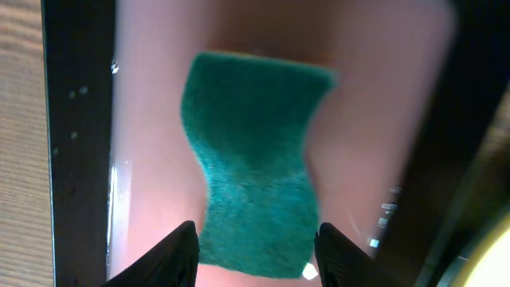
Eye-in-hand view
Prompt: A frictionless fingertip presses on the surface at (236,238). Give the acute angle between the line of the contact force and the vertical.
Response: 5 deg.

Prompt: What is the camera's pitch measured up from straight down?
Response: 17 deg.

